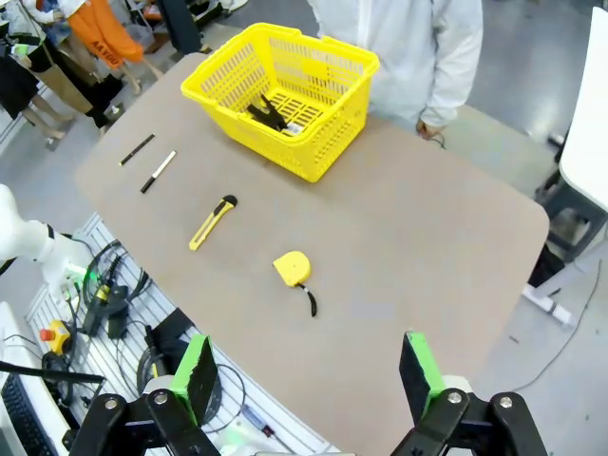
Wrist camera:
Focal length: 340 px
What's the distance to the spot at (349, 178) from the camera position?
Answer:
27.6 inches
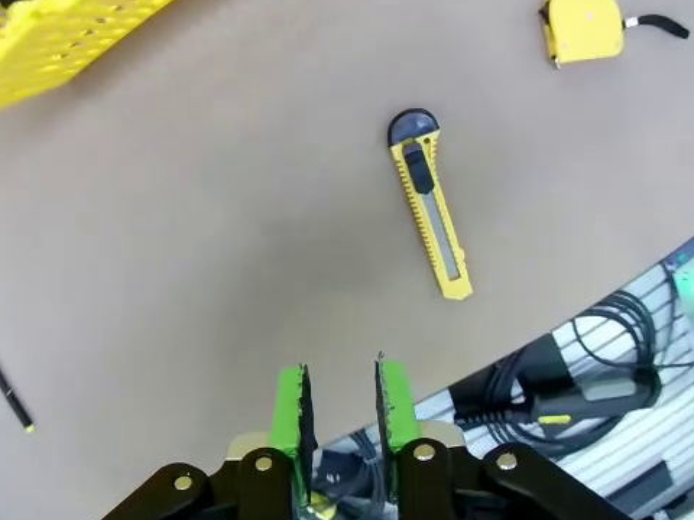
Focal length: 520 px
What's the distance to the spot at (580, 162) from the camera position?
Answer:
14.5 inches
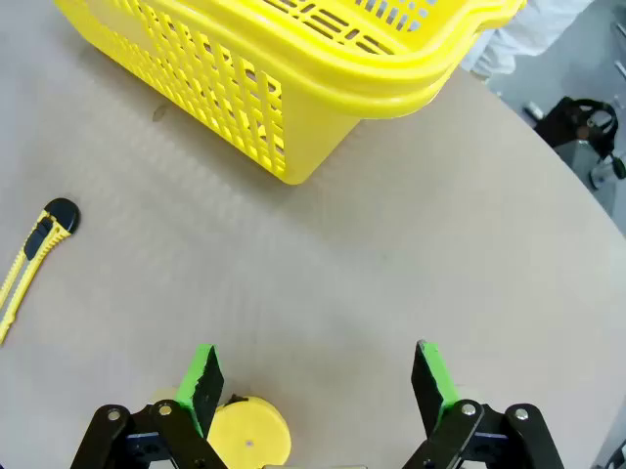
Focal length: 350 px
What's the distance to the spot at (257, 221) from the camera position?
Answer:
10.2 inches
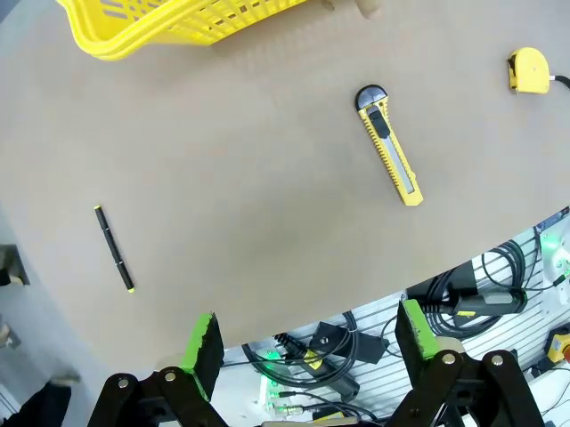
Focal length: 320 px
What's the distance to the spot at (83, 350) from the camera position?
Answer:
68.9 inches
